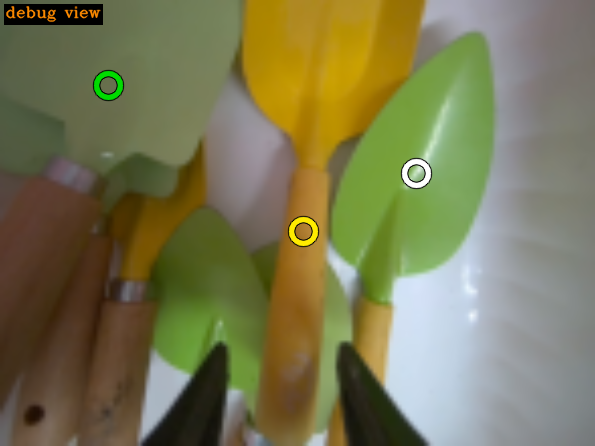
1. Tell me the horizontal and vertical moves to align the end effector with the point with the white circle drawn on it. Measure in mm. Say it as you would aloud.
right: fifty-eight millimetres / up: fifty-six millimetres
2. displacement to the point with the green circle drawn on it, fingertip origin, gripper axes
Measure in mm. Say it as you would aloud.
left: sixty millimetres / up: eighty-eight millimetres / forward: thirty-five millimetres
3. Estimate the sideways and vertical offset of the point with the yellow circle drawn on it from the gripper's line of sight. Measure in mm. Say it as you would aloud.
right: nine millimetres / up: forty millimetres
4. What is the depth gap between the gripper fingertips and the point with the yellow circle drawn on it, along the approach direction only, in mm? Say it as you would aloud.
twenty-three millimetres
